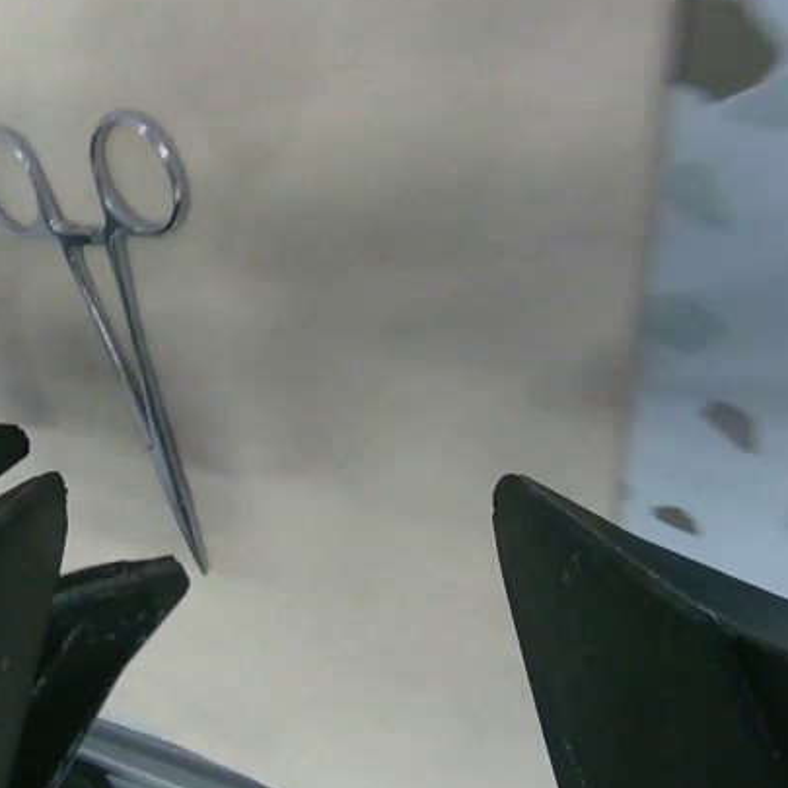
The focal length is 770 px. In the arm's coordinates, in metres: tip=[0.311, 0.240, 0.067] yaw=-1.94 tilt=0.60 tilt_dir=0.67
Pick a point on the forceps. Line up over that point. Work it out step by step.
Forceps: at (106, 314)
Spot straight below the gripper: (388, 376)
Error right in the image ~ -0.090 m
Error up in the image ~ -0.006 m, after correcting for the viewing angle (in raw pixels, the point is above the landing spot)
Image right, in the arm's axes = (cos(yaw), sin(yaw)) = (cos(-1.94), sin(-1.94)) = (-0.361, -0.933)
Image up, in the arm's axes = (-sin(yaw), cos(yaw)) = (0.933, -0.361)
Move = error right * image right + error up * image up = -0.090 * (-0.361, -0.933) + (-0.006) * (0.933, -0.361) = (0.027, 0.086) m
Target = tip + move = (0.311, 0.240) + (0.027, 0.086) = (0.338, 0.326) m
Distance to move = sqrt(0.027**2 + 0.086**2) = 0.090 m
Already lined up (within 0.02 m)? 0.090 >= 0.02, so no
